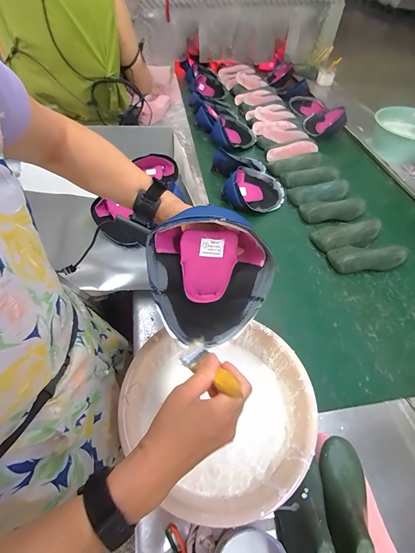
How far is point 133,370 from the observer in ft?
1.541

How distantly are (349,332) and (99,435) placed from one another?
0.608m

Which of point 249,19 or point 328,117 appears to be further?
point 249,19

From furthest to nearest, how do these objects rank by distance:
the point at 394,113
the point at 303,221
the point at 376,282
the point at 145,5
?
the point at 145,5 → the point at 394,113 → the point at 303,221 → the point at 376,282

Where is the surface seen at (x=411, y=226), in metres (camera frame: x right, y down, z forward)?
(0.725, -0.180, 0.987)

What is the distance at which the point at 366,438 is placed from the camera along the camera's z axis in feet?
1.754

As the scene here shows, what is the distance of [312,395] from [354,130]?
1487mm

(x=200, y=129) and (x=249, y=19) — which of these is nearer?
(x=200, y=129)

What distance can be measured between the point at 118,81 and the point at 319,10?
1.736m

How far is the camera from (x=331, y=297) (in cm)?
77.6

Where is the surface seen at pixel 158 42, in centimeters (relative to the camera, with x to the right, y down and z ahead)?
(-31.4, -149.1, 176.9)

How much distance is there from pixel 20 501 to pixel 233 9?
238.1 cm

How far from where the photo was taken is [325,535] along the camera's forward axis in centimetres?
38.1

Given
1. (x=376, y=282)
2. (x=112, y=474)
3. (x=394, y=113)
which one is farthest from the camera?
(x=394, y=113)

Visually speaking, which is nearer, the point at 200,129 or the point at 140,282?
the point at 140,282

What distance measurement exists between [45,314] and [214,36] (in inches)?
89.35

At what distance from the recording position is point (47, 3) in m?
0.841

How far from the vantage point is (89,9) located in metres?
0.852

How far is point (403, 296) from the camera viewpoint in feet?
2.603

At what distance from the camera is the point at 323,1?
1795 mm

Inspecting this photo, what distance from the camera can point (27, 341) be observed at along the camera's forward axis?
232mm

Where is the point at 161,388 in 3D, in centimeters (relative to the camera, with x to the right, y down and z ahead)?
(-8.9, 21.8, 53.9)

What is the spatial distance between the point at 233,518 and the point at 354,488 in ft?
0.707
